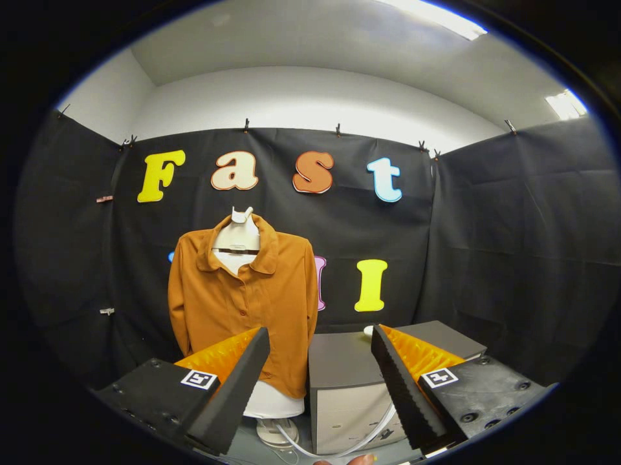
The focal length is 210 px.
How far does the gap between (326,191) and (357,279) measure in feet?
1.67

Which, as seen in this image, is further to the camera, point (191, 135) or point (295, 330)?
point (191, 135)

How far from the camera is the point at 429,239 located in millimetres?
1038

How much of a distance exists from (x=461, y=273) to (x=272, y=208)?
1.01 meters

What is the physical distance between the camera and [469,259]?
825 millimetres

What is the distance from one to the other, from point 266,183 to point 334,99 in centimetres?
76.2

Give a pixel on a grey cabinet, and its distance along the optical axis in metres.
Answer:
(343, 382), 0.373 metres

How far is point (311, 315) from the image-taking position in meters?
0.53

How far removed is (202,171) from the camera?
0.91 metres

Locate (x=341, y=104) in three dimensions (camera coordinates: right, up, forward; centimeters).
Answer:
(17.5, 89.4, 105.3)

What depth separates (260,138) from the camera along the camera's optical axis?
3.185 ft

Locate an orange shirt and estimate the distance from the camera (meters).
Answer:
(243, 303), 0.519 meters

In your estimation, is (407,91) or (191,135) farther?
(407,91)

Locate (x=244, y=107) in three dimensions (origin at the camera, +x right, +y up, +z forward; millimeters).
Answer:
(-393, 839, 986)

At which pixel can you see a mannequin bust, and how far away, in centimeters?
(237, 237), 55.9 centimeters

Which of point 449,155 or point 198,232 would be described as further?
point 449,155

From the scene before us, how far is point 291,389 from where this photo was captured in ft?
1.51

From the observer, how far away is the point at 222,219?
91.4 cm

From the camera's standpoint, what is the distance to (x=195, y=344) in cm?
46.9

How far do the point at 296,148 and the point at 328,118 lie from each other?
1.039ft
